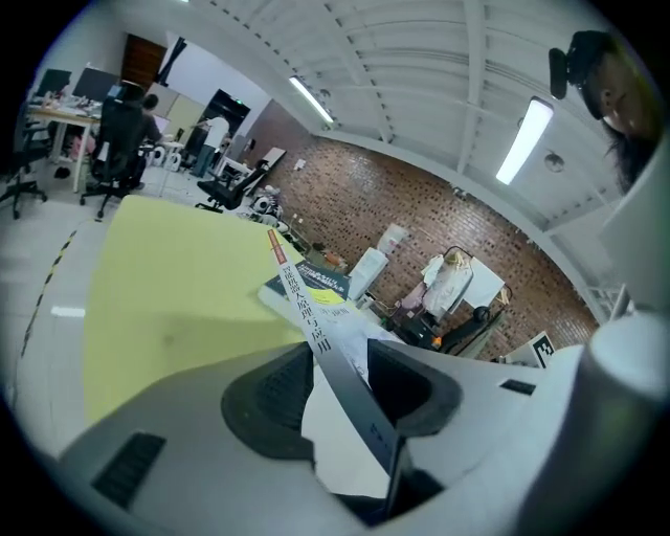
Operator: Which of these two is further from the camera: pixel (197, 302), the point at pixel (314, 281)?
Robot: The point at pixel (314, 281).
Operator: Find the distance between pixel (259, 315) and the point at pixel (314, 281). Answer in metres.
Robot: 0.19 meters.
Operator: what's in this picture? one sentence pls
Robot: A fisheye view of a robot gripper holding a book spine-up near a yellow-green table, with office desks, people and a brick wall in the background.
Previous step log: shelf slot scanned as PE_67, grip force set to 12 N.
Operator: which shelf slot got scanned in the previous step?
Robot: Slot PE_67
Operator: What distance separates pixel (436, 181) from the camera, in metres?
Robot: 2.26 meters.
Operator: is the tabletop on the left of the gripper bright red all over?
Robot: No, the tabletop is yellow-green.
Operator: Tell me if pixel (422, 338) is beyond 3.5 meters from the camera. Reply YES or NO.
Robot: NO.
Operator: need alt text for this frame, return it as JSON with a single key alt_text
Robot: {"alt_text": "Fisheye wrist view of a gripper holding a thin book by its sides in an office workshop"}
